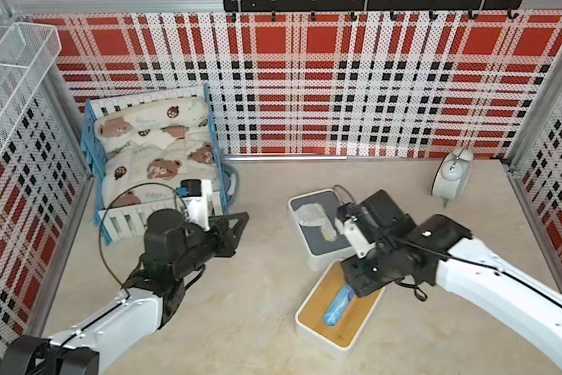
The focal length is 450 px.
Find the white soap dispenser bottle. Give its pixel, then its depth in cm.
(452, 174), 104.7 cm
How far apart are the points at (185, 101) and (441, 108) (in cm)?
65.3
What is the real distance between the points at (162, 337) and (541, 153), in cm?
102.7
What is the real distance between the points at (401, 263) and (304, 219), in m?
0.442
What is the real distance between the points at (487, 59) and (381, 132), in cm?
31.4
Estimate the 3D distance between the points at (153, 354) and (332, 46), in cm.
76.9
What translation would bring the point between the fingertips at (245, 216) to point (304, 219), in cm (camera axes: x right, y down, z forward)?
12.0, 1.1, 15.0
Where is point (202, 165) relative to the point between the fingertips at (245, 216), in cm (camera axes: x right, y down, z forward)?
-12.6, -11.6, 24.3
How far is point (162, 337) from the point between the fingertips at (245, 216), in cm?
30.9
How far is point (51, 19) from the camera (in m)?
0.954
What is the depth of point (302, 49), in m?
1.040
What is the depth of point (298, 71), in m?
1.089
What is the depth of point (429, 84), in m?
1.111
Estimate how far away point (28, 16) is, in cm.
93.9
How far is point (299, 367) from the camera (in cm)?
88.9
